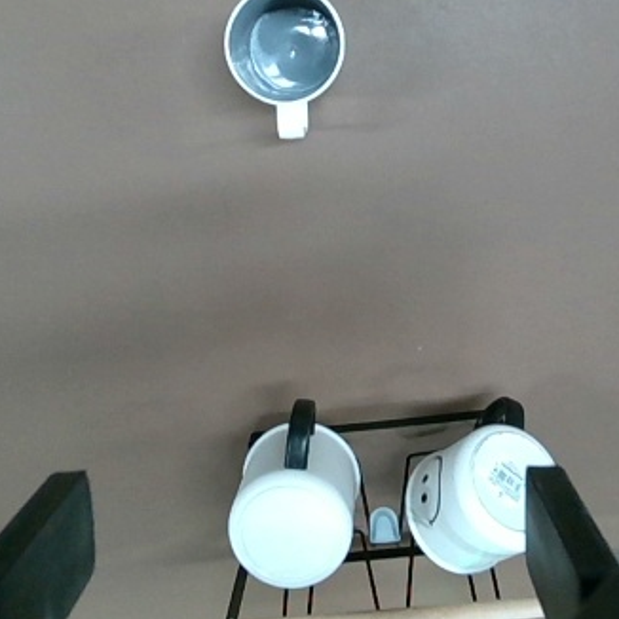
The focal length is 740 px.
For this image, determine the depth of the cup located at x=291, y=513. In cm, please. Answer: 44.0 cm.
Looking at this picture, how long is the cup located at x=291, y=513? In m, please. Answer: 0.106 m.
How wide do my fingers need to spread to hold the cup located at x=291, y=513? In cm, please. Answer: 7.1 cm.
